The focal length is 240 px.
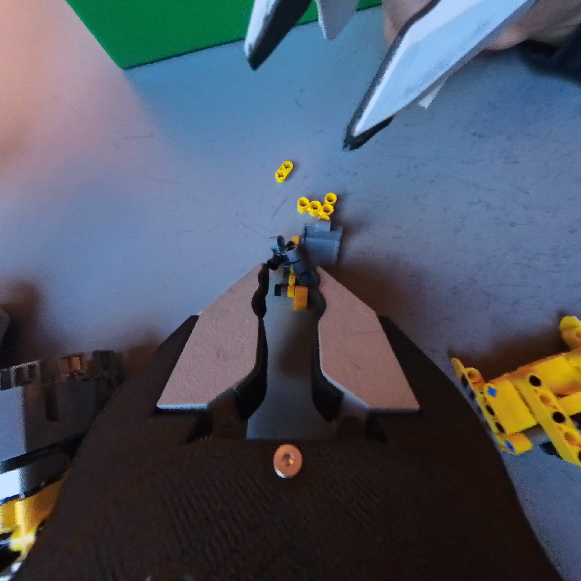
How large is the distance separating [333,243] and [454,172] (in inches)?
3.90

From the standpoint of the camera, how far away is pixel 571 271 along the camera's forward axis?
15.0 cm

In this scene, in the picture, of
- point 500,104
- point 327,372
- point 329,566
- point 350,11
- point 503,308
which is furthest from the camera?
point 500,104

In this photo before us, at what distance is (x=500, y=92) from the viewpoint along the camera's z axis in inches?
6.90

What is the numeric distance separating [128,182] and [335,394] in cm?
19.7

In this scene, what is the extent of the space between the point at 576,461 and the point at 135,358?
0.739 feet

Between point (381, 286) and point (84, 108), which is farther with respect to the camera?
point (84, 108)

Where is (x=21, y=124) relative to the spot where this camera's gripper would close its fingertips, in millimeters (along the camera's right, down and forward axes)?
(-204, -111, 33)

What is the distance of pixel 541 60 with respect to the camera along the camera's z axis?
0.182 metres

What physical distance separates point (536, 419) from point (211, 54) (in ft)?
1.031

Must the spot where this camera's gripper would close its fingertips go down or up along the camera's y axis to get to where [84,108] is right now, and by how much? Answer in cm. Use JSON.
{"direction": "up", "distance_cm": 12.4}

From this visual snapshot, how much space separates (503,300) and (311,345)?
0.397 feet

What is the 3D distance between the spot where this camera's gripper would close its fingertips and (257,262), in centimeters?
2.3

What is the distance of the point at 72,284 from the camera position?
16.2 centimetres

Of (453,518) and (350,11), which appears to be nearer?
(453,518)

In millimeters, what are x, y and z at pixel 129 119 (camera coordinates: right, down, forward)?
(-121, -128, 183)

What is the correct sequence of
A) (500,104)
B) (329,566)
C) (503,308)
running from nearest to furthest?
1. (329,566)
2. (503,308)
3. (500,104)

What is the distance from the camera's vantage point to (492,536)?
0.041 meters

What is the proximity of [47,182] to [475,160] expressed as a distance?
0.303 m

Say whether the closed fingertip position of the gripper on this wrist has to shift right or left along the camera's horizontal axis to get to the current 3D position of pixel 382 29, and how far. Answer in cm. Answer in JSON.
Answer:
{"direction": "right", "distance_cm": 7.2}

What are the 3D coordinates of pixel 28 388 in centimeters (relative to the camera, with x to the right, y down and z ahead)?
(-10.0, 3.8, 9.3)

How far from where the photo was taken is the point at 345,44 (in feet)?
0.617

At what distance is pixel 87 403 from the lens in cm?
11.0

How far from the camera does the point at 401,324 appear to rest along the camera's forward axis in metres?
0.149

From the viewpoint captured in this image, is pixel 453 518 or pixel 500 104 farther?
pixel 500 104

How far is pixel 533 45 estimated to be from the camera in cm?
18.1

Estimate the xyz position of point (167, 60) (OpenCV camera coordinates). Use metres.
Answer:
(-0.097, -0.182, 0.192)
